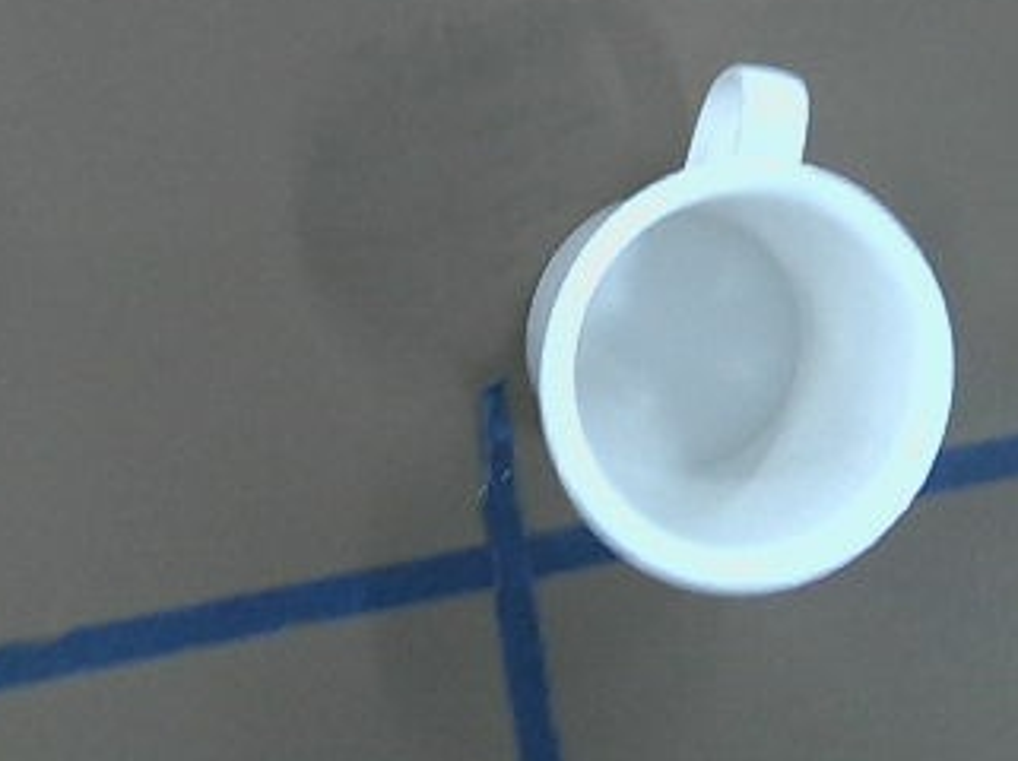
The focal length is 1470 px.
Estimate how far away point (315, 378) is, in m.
0.334
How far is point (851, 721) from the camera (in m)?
0.345
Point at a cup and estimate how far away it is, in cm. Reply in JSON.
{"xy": [743, 325], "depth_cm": 32.7}
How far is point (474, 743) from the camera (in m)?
0.337
